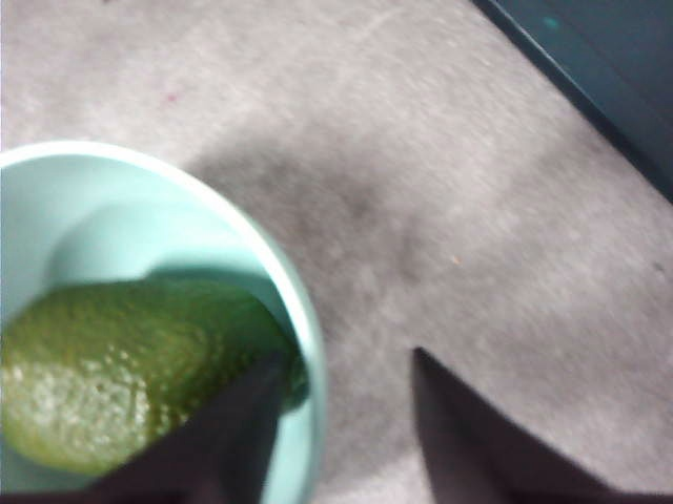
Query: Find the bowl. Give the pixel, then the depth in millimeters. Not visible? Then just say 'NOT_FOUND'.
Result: (300, 306), 99mm
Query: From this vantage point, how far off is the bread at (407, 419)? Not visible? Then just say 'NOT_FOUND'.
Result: NOT_FOUND
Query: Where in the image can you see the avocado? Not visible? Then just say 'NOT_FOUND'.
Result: (126, 373)
